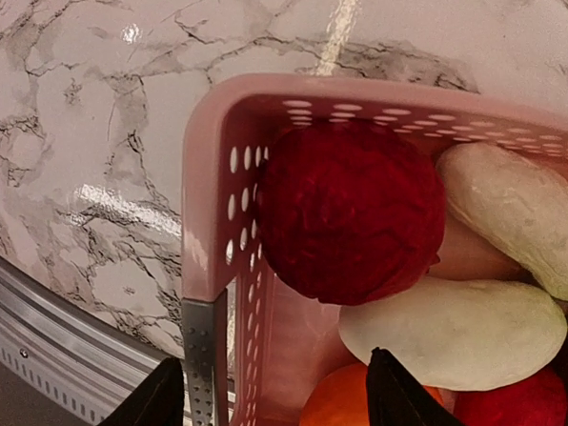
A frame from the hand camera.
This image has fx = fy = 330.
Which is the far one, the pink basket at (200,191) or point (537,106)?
Probably point (537,106).
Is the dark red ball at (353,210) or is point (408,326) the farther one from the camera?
Point (408,326) is further.
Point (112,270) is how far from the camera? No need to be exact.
Maybe 19 centimetres.
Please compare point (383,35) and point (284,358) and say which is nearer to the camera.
Closer: point (383,35)
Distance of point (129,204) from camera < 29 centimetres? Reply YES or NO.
YES
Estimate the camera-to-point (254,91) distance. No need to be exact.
The camera is 8 centimetres from point (254,91).
